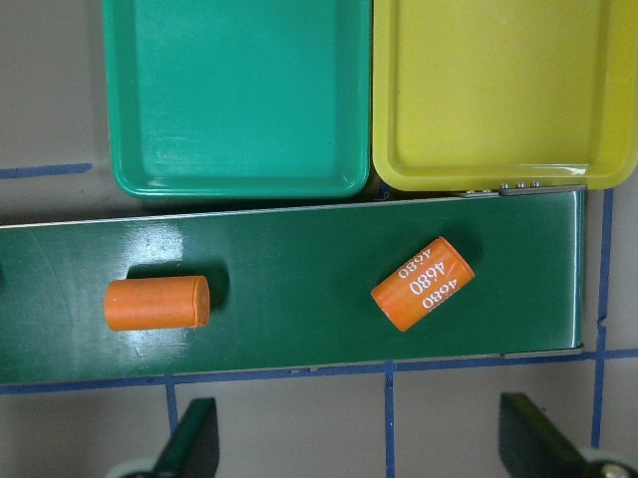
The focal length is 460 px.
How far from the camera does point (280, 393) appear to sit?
515 millimetres

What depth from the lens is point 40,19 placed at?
0.45 m

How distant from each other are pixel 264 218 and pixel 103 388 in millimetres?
281

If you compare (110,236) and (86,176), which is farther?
(86,176)

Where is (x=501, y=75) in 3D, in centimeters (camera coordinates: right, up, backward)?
(18.1, 16.4, -46.4)

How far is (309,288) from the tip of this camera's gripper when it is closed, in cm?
27.0

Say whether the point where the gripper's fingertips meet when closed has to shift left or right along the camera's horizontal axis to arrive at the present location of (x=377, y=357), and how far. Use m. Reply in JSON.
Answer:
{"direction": "right", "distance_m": 0.041}

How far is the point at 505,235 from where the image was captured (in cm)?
42.2

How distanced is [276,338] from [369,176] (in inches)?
7.12

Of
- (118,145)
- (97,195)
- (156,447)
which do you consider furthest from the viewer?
(156,447)

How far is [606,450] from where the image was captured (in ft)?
1.75

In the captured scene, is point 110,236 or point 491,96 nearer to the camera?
point 110,236

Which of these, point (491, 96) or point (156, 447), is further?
point (156, 447)

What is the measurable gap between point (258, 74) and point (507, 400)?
0.40 meters

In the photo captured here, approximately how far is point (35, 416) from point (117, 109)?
0.35 m

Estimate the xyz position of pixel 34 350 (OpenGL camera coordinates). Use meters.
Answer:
(-0.270, -0.105, -0.435)

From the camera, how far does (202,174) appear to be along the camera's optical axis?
0.48 m

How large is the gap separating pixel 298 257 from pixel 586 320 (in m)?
0.33

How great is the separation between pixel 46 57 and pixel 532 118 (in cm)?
49.2

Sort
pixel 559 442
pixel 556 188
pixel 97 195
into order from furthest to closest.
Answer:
pixel 97 195, pixel 556 188, pixel 559 442

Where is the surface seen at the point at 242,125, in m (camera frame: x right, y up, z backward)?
(-0.079, 0.114, -0.468)

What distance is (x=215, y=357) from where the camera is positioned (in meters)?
0.44

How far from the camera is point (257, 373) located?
0.51 meters

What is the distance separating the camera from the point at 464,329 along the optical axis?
17.12 inches

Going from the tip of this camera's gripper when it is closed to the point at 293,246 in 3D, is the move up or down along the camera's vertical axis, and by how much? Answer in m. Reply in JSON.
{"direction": "up", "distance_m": 0.051}

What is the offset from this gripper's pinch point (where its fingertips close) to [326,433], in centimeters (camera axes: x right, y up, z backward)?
(-0.6, -16.2, -36.3)

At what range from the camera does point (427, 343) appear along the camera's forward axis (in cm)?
43.7
